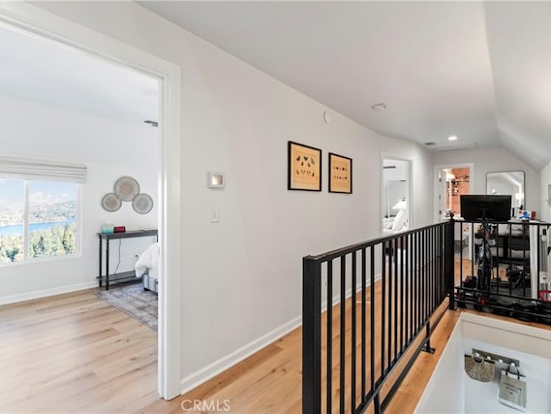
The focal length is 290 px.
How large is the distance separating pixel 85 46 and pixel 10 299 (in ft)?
12.1

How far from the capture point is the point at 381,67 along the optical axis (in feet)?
7.52

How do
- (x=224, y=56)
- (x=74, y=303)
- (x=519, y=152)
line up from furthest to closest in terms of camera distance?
(x=519, y=152) > (x=74, y=303) > (x=224, y=56)

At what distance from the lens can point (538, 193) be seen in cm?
529

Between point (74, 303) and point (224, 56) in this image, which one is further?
point (74, 303)

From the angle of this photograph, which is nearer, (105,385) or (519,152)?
(105,385)

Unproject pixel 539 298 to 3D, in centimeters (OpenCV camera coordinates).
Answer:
(293, 101, 315)

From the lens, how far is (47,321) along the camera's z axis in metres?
3.15

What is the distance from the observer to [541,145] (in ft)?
11.0

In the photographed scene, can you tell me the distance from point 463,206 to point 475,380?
12.0 feet

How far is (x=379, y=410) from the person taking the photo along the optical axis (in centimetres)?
164

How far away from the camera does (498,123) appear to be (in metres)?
3.77

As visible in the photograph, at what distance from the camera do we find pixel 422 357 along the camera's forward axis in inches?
92.1

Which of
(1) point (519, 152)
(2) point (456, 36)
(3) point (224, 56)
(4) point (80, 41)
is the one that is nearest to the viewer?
(4) point (80, 41)

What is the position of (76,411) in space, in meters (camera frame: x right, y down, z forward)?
(-1.16, 1.20, 1.77)

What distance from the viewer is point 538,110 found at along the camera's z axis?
2288 mm

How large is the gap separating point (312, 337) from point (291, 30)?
1775 mm

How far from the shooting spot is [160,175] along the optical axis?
186cm

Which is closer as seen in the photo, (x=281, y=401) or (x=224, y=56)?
(x=281, y=401)

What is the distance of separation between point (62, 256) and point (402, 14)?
481cm

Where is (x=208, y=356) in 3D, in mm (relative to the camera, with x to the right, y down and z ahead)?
(-463, 1040, 2071)

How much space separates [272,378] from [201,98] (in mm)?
1998

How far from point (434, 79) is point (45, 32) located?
269 cm
